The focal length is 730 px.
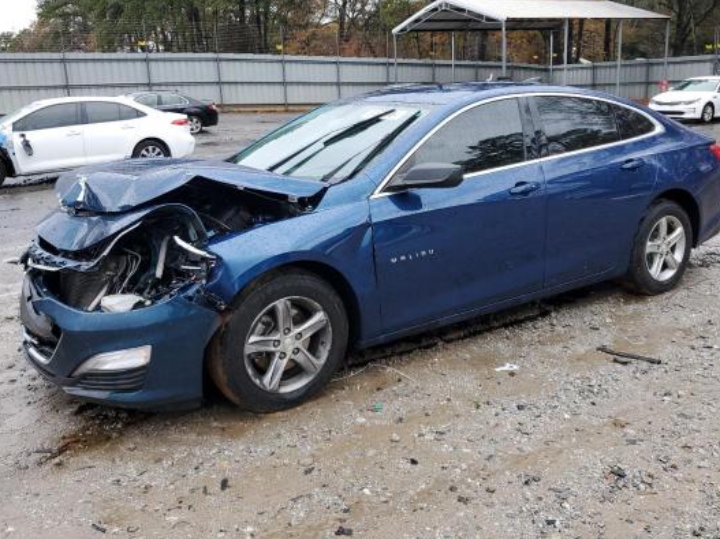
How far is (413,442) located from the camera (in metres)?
3.53

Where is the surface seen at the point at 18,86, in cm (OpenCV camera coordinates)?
(-1285, -689, 2727)

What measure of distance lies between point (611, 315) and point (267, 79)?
29087mm

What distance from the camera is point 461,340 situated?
4752 millimetres

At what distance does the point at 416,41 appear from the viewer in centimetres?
4929

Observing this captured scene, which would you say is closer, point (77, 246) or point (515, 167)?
point (77, 246)

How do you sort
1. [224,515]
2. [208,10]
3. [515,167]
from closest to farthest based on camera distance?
[224,515], [515,167], [208,10]

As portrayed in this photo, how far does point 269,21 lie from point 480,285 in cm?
4860

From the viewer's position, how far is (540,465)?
331 cm

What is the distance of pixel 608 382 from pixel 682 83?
22547 millimetres

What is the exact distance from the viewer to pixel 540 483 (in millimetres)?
3176

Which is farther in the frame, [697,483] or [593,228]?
[593,228]

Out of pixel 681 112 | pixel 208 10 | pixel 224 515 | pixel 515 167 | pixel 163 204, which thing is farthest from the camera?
pixel 208 10

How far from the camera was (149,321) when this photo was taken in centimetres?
341

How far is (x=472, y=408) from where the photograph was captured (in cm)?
386

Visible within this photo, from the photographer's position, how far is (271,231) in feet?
12.1

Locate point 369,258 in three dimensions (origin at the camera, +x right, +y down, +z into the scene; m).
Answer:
(0.05, -0.06, 3.93)

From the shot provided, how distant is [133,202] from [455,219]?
70.2 inches

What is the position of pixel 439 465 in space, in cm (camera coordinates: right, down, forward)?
(36, 89, 333)

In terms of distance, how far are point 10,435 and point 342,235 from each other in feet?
6.46

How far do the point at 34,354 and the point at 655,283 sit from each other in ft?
13.9

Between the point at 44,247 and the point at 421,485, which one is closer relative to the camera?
the point at 421,485

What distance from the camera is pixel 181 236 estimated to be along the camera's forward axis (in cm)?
369
